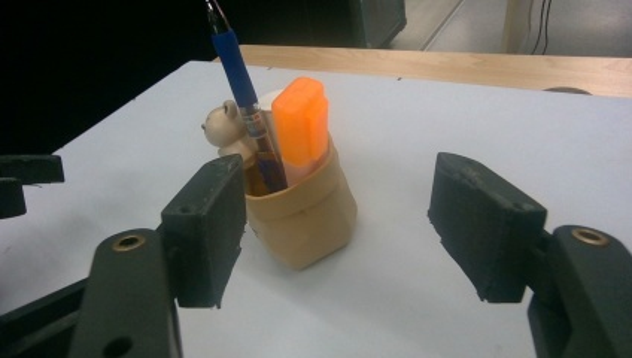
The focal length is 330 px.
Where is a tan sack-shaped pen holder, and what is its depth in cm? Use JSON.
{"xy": [301, 218], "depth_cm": 18.1}
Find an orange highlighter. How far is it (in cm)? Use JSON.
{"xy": [301, 105], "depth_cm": 14.1}
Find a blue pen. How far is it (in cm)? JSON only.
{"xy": [224, 39], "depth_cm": 15.7}
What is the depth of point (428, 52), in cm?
42.6
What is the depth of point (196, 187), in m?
0.083
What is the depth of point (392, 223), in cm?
22.8
